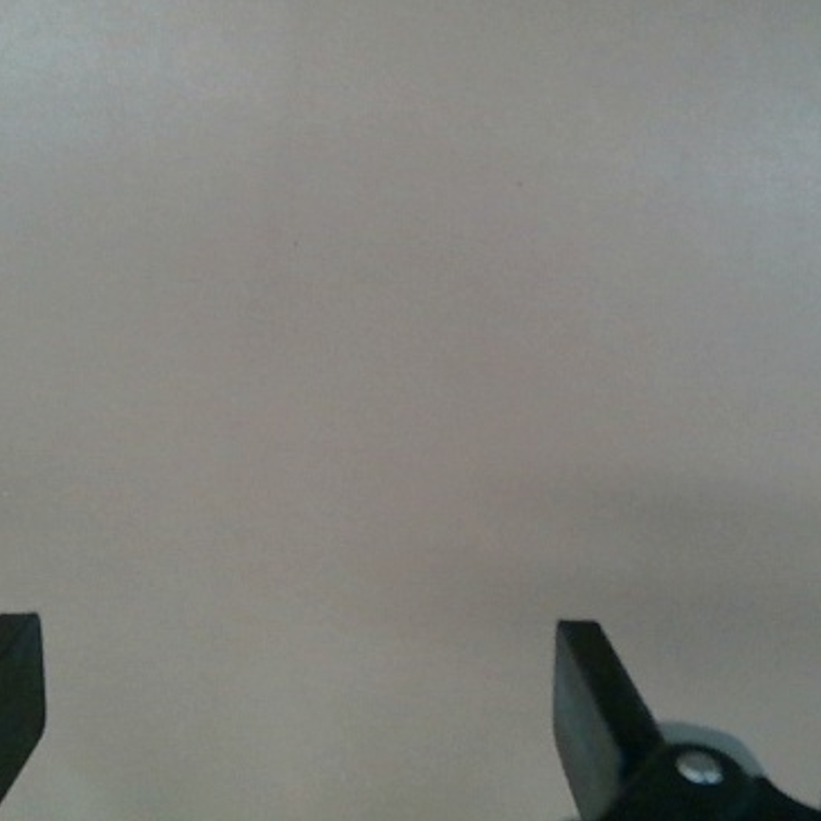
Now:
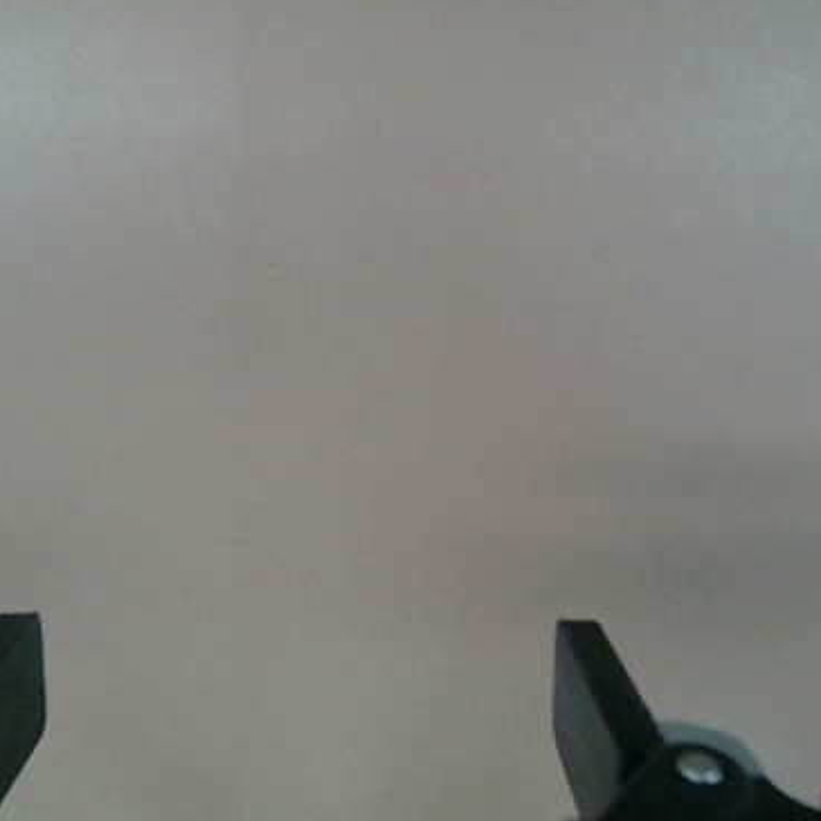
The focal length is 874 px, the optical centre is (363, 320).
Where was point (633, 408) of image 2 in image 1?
[637, 431]
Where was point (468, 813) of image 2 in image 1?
[422, 813]
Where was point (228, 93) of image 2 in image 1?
[274, 66]
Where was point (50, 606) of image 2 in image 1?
[30, 559]
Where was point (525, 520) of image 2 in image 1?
[516, 530]
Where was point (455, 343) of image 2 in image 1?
[469, 345]
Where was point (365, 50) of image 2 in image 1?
[417, 41]
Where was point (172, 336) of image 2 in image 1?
[186, 303]
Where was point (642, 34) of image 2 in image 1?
[694, 61]
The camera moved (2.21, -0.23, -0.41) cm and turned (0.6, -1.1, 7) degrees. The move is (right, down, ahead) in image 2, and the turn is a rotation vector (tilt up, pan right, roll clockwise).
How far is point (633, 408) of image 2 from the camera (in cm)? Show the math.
Match in image 1: (637, 431)
Lens distortion: small
Corrected for the turn = (637, 431) rotated by (-0.6, 1.1, -7) degrees = (668, 405)
Disparity in x = 668 - 633 = 35 px
Pixels from centre = 668 - 363 = 305 px
Depth = (focal length · move right - pixels from centre · move ahead) / disparity = (874 · 2.21 - 305 · (-0.41)) / 35 = (1931.54 - (-125.05)) / 35 = 2056.59 / 35 = 58.8 cm
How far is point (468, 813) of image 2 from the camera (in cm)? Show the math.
Match in image 1: (422, 813)
Lens distortion: small
Corrected for the turn = (422, 813) rotated by (-0.6, 1.1, -7) degrees = (500, 814)
Disparity in x = 500 - 468 = 32 px
Pixels from centre = 500 - 363 = 137 px
Depth = (focal length · move right - pixels from centre · move ahead) / disparity = (874 · 2.21 - 137 · (-0.41)) / 32 = (1931.54 - (-56.17)) / 32 = 1987.71 / 32 = 62.1 cm
